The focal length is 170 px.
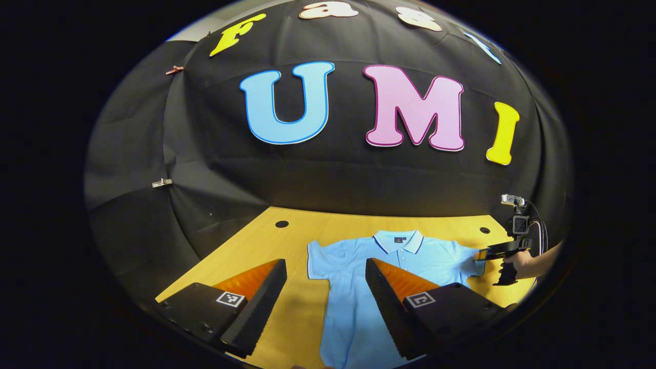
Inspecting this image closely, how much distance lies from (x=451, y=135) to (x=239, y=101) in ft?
2.408

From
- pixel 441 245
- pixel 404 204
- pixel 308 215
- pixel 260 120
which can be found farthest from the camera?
pixel 308 215

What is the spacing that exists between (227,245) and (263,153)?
377 mm

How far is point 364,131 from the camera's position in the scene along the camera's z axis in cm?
45.7

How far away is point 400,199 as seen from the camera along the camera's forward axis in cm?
55.6

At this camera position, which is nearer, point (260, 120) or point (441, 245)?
point (441, 245)

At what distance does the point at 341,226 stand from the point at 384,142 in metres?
0.344

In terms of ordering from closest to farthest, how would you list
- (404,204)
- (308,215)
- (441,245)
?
(441,245)
(404,204)
(308,215)

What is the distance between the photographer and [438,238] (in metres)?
0.443

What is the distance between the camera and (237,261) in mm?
367

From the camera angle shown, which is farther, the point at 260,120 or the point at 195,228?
the point at 195,228

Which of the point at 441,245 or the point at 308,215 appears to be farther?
the point at 308,215

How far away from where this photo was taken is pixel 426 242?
431 millimetres

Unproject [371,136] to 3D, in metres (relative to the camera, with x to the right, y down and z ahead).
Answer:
(0.118, -0.173, 0.459)

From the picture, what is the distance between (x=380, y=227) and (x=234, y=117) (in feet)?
2.264

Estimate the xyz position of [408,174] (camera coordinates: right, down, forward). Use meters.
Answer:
(0.252, -0.051, 0.501)

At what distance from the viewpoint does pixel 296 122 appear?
463 mm

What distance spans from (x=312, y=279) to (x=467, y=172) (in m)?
0.632

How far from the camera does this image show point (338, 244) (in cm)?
47.0

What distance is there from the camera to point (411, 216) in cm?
58.6

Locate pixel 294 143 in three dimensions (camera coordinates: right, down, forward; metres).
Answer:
(-0.116, -0.161, 0.497)

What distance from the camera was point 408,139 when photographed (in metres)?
0.444

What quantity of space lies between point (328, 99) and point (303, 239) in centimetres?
48.9
